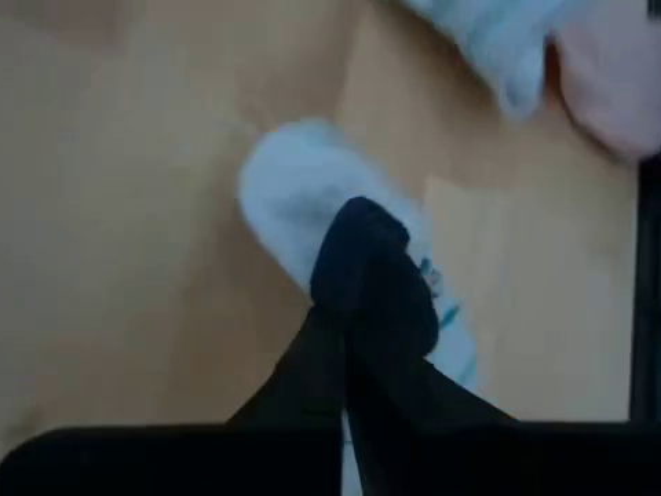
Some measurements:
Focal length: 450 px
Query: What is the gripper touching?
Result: The gripper appears to be touching a whitish, sock-like cloth item.
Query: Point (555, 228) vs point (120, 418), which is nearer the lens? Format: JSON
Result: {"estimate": "point (120, 418)"}
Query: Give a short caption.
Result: Black gripper over cloth items on a wooden surface
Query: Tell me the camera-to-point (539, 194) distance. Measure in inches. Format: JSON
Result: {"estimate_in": 8.4}
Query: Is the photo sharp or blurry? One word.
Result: Blurry
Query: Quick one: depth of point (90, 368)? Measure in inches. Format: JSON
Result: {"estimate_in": 5.6}
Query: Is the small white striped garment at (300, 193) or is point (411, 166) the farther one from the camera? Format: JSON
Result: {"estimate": "point (411, 166)"}
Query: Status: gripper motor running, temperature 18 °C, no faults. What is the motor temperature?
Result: 18 °C
